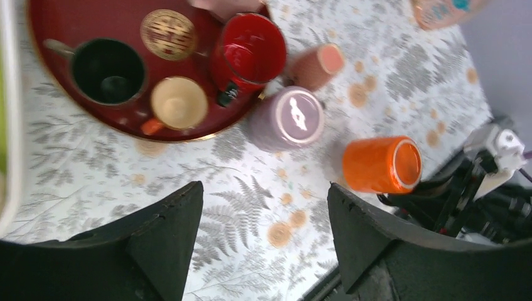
Operator: Which way, right or left, should the robot turn its wrist to bring the orange mug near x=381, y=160 to the middle of the picture?
Robot: right
Operator: To tap the orange mug on the edge farthest from the gripper, which edge should the gripper aim for, left or right as seen by the camera?
Robot: right
